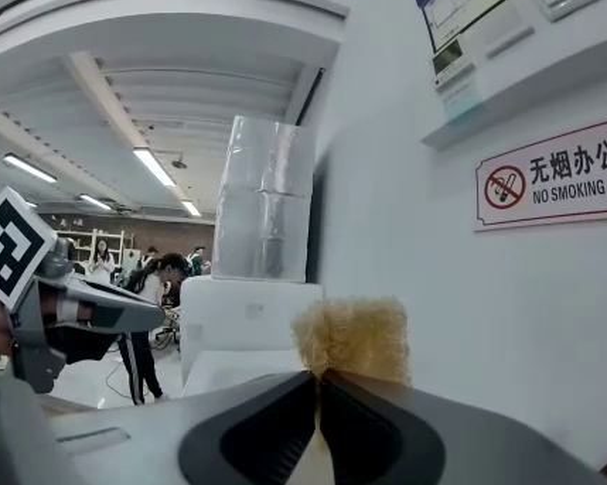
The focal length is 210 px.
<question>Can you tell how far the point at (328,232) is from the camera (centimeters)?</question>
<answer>82 centimeters</answer>
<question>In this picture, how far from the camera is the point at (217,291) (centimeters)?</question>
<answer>69 centimeters</answer>
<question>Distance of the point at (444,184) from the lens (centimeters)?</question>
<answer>34 centimeters</answer>
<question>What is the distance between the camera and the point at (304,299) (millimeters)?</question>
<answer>757 millimeters</answer>
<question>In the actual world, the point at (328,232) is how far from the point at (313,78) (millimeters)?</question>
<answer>1324 millimeters</answer>
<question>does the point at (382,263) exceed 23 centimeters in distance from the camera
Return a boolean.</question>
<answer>True</answer>
